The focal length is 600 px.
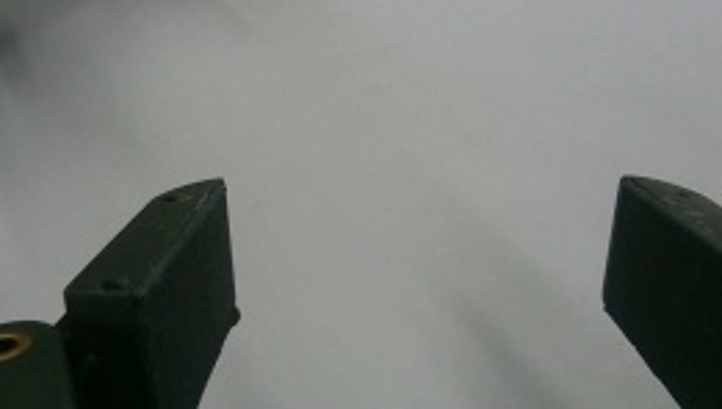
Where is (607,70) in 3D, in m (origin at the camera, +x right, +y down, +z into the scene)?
(0.083, -0.045, 0.203)

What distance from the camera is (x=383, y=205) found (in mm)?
200

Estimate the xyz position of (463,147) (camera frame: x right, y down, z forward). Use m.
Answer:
(0.035, -0.019, 0.203)

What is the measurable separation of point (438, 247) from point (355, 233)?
2.9 centimetres

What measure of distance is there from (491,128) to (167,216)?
13.8 centimetres

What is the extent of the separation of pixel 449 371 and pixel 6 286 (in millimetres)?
180

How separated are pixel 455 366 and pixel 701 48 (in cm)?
13.3

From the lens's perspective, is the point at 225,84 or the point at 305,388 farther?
the point at 225,84

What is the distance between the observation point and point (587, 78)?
0.667ft

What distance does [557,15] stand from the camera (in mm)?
226

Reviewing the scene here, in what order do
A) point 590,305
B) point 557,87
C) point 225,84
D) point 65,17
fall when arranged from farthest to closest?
point 65,17, point 225,84, point 557,87, point 590,305

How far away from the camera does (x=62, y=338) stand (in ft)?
0.235

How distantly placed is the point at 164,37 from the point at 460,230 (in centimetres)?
19.8

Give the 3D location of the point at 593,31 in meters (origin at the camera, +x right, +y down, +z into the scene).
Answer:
(0.083, -0.062, 0.216)

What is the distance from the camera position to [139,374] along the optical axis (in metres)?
0.072

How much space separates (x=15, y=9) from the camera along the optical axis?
0.381 meters

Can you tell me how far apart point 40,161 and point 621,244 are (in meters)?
0.260

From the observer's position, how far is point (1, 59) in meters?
0.349

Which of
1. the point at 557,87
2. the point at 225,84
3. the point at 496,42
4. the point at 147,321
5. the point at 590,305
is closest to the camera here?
the point at 147,321

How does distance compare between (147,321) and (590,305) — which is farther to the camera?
(590,305)

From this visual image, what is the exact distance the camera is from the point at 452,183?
196 mm

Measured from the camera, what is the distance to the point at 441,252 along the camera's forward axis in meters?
0.182

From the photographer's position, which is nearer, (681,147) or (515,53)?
(681,147)
